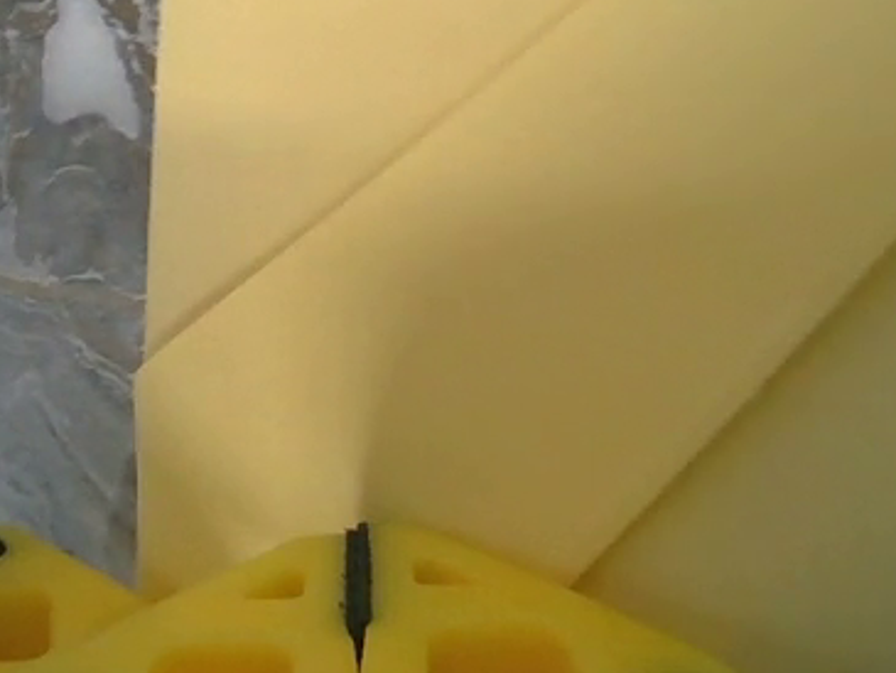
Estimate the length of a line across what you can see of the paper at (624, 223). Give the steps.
Real size ≈ 3.0 cm
Edges: (501, 71), (758, 387)
Size in pixels = √((758 − 501)² + (387 − 71)²) = 407 px
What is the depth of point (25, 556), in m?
0.117
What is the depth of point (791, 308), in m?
0.064
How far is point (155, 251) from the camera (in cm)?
11.3
